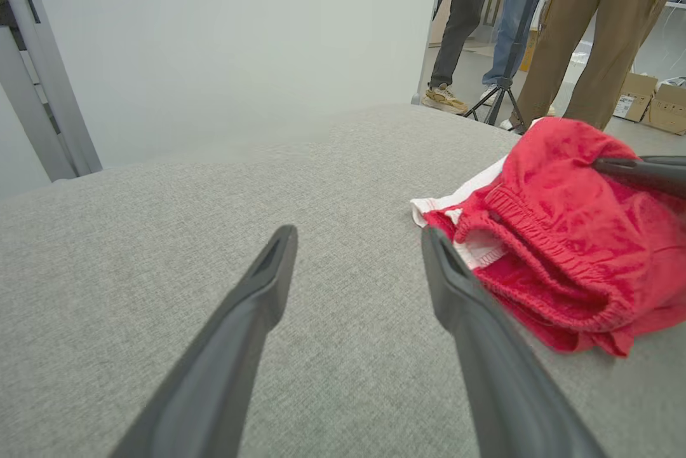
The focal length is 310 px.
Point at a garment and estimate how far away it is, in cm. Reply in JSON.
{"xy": [571, 254], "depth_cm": 18.3}
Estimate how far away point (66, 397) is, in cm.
11.9
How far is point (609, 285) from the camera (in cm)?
16.4
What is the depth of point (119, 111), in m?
0.502
